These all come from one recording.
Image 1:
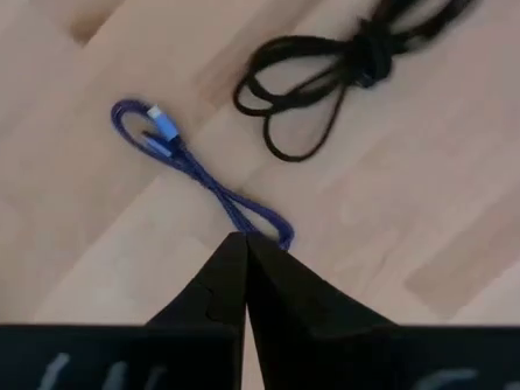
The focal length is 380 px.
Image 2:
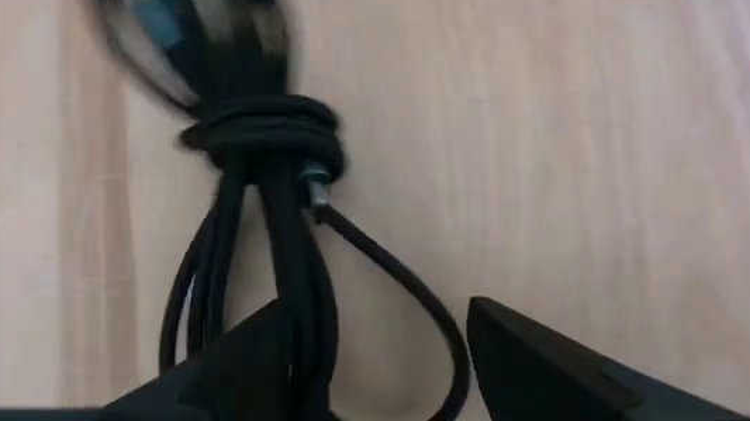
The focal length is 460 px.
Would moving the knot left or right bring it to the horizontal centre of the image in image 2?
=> right
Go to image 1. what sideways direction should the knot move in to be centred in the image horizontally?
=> left
